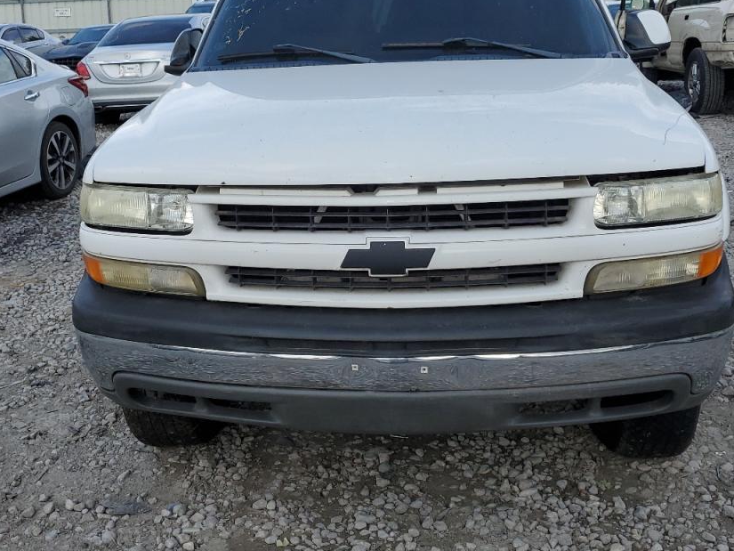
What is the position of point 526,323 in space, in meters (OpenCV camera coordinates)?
(0.43, 0.13, 2.38)

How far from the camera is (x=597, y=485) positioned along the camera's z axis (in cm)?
298

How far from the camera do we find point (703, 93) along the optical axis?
423 inches

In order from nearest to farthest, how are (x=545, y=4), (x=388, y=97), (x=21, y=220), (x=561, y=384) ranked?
(x=561, y=384)
(x=388, y=97)
(x=545, y=4)
(x=21, y=220)

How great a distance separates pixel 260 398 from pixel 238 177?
2.01ft

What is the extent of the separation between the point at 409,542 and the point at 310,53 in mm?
1891

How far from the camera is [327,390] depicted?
2.43m

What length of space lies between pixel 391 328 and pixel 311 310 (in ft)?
0.79

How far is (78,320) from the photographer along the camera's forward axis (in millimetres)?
2640

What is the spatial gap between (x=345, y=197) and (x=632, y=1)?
41.8 feet

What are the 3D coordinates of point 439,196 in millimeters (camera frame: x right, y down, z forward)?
(196, -213, 2366)

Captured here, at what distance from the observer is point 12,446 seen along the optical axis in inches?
135

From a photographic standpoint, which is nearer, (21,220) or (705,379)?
(705,379)

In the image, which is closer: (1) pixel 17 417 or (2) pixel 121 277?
(2) pixel 121 277

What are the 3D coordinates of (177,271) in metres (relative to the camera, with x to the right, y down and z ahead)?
(-0.54, -0.01, 2.56)

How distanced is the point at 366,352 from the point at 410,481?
84cm

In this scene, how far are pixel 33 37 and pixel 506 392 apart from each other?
62.7 ft

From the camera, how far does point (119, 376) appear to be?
2.60 meters

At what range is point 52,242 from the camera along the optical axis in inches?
251

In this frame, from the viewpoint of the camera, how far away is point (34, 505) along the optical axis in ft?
9.92

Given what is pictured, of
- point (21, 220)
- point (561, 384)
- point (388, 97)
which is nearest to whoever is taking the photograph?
point (561, 384)

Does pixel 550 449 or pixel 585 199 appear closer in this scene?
pixel 585 199

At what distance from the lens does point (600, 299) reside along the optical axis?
8.04 ft
